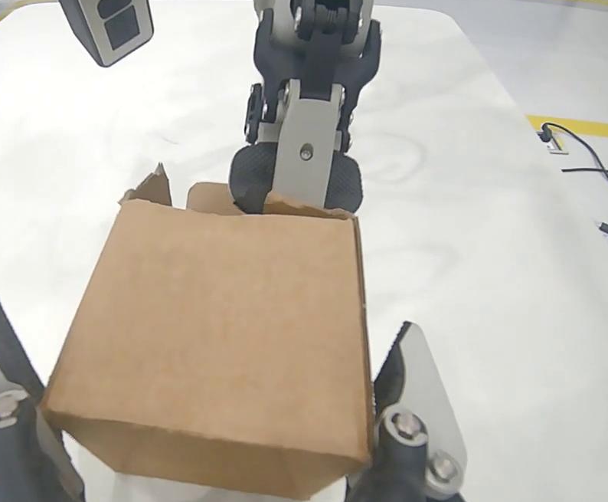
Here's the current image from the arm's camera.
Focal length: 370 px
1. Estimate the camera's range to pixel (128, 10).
About 16.7 centimetres.
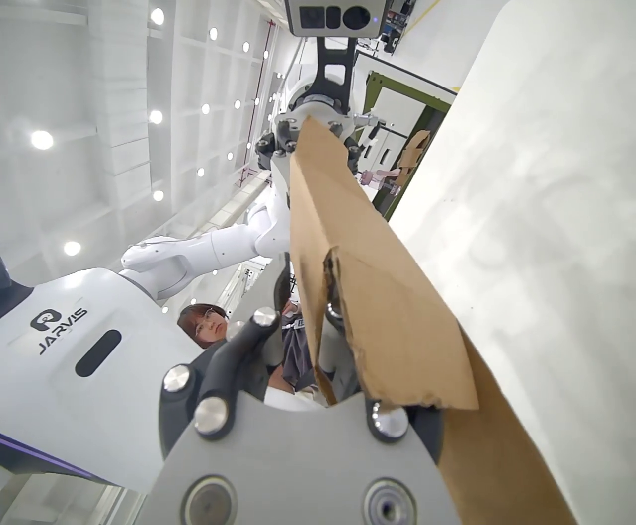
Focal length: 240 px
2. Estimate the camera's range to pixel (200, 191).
About 599.4 centimetres.
